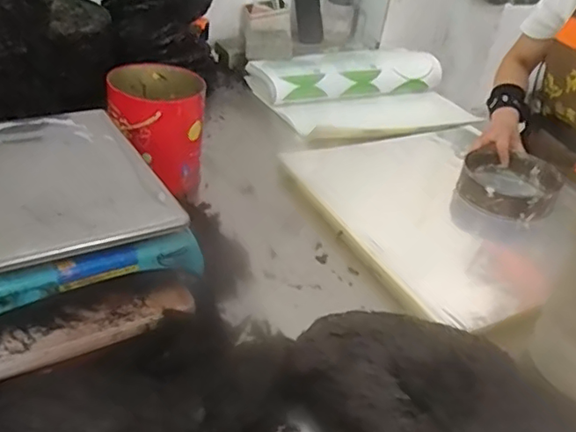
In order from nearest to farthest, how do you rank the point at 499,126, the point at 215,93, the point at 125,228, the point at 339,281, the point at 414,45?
the point at 125,228 < the point at 339,281 < the point at 499,126 < the point at 215,93 < the point at 414,45

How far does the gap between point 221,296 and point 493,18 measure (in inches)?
54.76

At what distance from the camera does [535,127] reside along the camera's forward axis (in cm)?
127.6

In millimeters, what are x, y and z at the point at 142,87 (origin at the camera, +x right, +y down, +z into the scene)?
(-263, -232, 1034)

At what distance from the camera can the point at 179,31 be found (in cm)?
134.2

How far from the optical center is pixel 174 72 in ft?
3.43

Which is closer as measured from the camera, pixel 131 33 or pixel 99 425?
pixel 99 425

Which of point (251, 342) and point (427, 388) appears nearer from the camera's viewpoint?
point (427, 388)

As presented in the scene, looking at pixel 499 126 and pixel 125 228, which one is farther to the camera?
pixel 499 126

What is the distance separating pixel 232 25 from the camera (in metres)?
1.66

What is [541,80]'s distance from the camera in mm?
1238

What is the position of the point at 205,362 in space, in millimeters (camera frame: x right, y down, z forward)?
(-96, 169, 664)

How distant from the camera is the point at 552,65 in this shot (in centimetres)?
117.9

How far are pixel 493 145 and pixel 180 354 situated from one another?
2.462ft

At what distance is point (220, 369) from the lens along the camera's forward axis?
66.1cm

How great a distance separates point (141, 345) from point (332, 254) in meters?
0.37

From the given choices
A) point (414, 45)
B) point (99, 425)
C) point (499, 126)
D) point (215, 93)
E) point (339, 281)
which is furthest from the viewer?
point (414, 45)

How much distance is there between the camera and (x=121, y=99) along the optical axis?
923mm

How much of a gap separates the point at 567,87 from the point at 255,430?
90.0cm

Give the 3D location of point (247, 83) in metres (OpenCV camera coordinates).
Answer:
(-0.103, -0.336, 1.455)

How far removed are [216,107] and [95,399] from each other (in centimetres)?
83.8

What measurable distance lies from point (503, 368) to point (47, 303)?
20.61 inches

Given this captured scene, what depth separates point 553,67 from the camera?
46.30 inches
